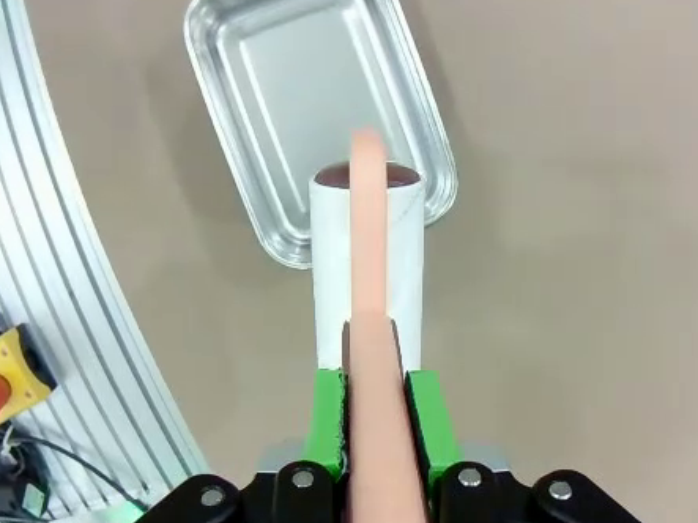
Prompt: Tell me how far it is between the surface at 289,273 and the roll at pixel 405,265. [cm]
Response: 21.0 cm

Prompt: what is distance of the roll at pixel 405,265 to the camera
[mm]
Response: 200 mm

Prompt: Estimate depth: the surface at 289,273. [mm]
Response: 401 mm

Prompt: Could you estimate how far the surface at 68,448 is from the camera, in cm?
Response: 57.5 cm

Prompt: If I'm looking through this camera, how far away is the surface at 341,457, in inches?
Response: 4.5 in

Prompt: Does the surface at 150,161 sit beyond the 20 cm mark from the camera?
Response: Yes

